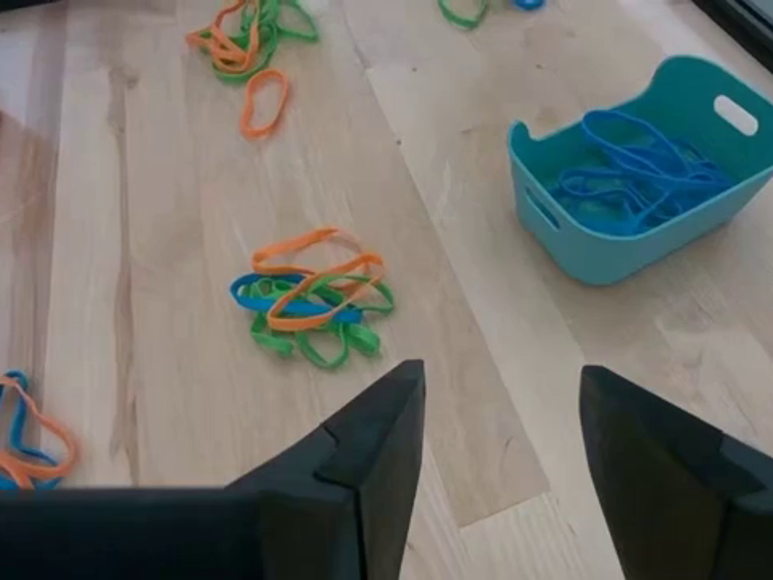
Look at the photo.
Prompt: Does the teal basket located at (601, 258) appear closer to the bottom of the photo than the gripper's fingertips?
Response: no

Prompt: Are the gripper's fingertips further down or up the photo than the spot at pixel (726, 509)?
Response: up

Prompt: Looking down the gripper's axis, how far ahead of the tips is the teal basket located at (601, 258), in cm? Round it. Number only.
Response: 17

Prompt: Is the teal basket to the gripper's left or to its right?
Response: right

